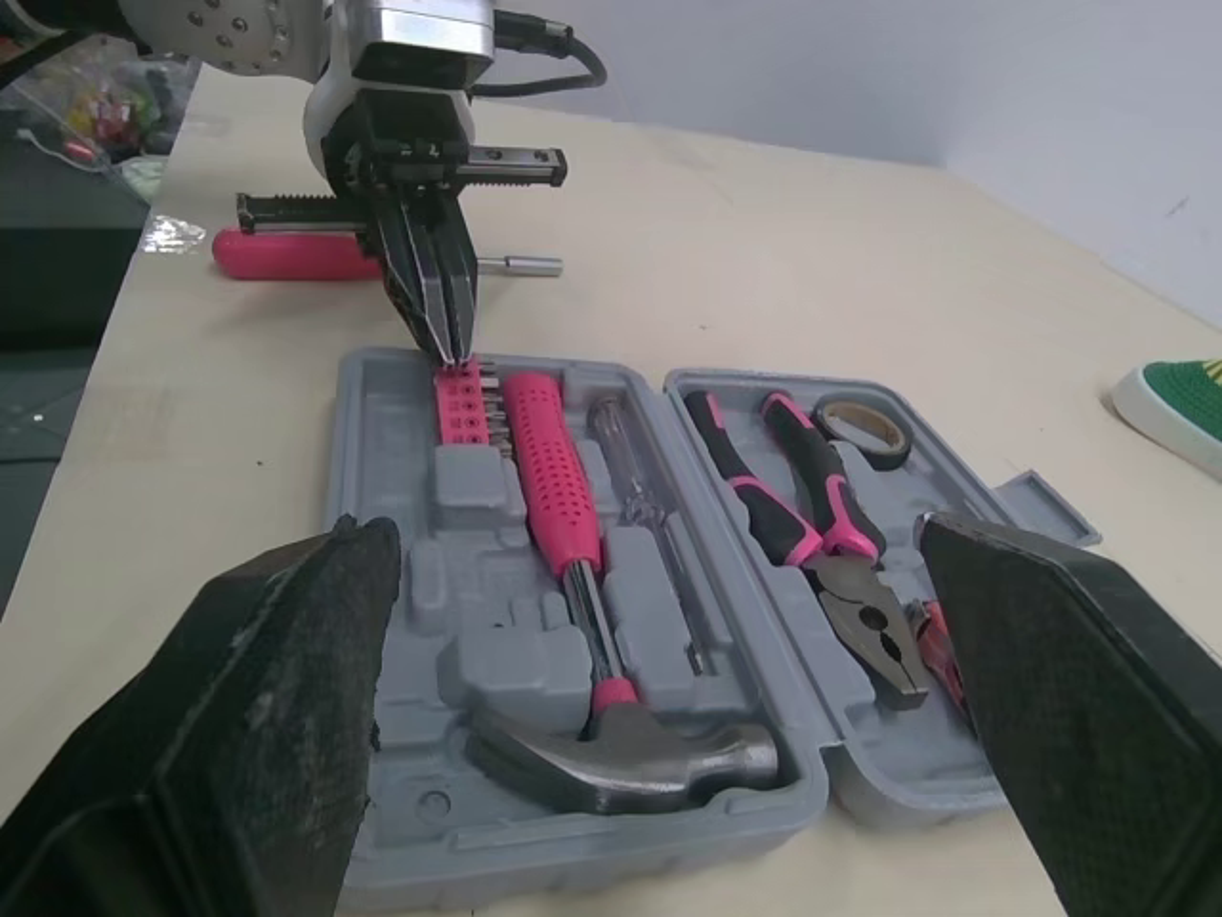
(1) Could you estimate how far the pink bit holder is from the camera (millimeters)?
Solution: 266
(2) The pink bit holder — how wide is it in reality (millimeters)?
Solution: 17
